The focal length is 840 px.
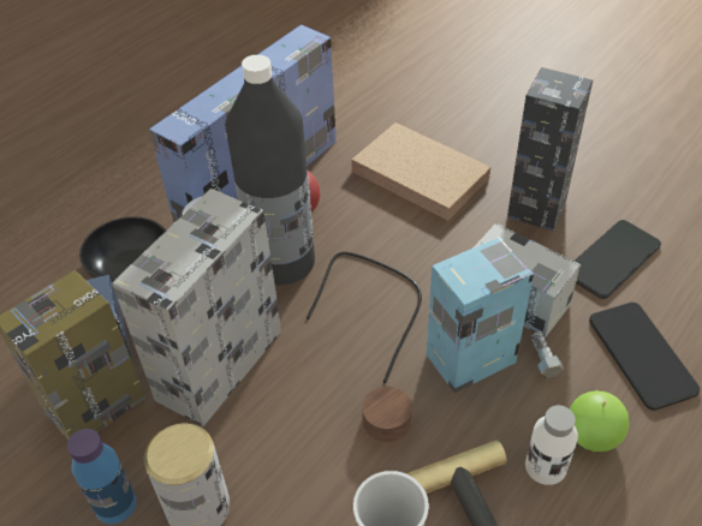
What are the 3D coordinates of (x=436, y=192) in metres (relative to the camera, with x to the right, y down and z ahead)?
(0.121, -0.099, 1.184)

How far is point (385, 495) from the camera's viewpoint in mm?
818

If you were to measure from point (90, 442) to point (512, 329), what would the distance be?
463mm

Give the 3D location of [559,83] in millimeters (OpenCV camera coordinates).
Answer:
(260, -224, 1041)

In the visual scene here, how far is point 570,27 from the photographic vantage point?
1.507 metres

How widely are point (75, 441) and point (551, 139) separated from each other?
656 mm

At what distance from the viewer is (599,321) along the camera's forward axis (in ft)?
3.414

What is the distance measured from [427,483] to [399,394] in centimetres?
11.2

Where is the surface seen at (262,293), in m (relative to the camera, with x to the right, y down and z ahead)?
(-0.101, 0.035, 0.971)

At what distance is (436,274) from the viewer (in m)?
0.900

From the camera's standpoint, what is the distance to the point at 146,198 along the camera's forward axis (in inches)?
48.30

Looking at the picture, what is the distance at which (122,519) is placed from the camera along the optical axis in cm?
88.8

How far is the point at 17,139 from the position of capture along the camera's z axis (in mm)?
1324

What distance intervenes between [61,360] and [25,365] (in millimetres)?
38

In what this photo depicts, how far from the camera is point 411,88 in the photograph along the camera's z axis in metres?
1.392

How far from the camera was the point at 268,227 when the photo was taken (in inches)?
40.54

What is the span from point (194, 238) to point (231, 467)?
0.847 feet
